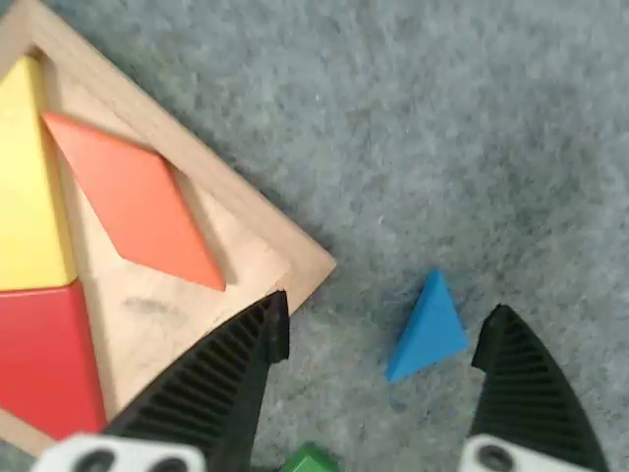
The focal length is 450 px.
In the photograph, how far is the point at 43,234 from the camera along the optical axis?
0.143 metres

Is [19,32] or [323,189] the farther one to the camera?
[323,189]

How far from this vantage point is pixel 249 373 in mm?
100

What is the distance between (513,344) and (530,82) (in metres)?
0.109

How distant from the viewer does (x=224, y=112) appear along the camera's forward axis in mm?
151

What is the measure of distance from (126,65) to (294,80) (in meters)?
0.054

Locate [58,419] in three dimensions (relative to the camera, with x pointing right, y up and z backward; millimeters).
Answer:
(-89, -67, -159)

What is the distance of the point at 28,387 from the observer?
153mm

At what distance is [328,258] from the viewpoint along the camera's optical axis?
15.9cm

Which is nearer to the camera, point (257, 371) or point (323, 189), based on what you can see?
point (257, 371)

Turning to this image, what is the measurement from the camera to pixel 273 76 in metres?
0.151

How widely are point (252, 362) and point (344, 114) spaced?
0.093m

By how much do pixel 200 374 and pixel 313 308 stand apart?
0.268 feet

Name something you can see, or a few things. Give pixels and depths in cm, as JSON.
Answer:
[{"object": "yellow triangle", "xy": [25, 188], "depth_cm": 13.9}, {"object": "orange parallelogram", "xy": [139, 202], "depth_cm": 14.8}, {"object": "blue triangle", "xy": [428, 329], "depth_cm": 17.1}, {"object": "red triangle", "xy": [44, 365], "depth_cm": 15.3}]

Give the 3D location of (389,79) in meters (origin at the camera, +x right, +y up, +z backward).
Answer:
(0.028, 0.053, -0.158)

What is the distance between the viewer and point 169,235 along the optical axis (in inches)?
5.99

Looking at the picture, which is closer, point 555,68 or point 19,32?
point 19,32

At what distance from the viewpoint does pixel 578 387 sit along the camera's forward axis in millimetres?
207
